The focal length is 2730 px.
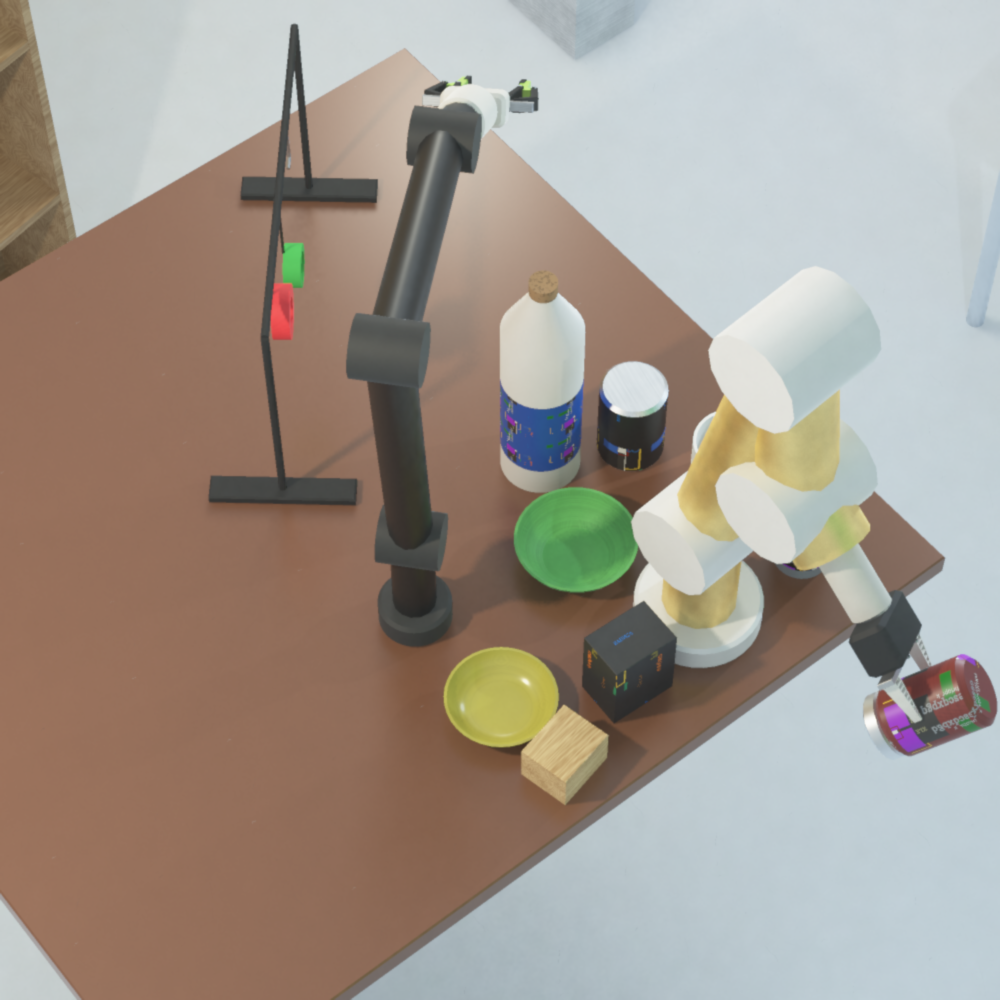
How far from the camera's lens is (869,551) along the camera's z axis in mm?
2928

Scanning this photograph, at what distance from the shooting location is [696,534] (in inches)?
105.27

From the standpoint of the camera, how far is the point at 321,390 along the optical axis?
305.0 cm

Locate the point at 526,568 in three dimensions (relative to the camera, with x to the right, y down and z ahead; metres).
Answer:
(0.028, 0.072, 2.873)

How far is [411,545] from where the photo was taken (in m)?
2.721

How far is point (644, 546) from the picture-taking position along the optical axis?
9.015ft

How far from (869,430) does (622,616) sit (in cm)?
138.8

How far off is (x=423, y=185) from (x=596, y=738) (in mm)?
588

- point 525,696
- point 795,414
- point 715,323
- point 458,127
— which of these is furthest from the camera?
point 715,323

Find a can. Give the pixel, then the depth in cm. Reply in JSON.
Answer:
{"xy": [632, 416], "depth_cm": 289.7}

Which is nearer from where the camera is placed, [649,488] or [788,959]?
[649,488]

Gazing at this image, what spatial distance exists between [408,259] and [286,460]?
56.2 cm

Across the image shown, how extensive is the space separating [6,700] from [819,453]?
0.912 m

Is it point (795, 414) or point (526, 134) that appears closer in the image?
point (795, 414)

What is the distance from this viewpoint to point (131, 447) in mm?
3007

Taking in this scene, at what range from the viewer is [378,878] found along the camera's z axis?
8.895ft

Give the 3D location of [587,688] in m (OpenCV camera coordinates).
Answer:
(0.091, 0.195, 2.822)

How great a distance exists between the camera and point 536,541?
2.923m

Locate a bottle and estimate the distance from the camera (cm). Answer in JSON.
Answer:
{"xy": [541, 388], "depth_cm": 281.4}
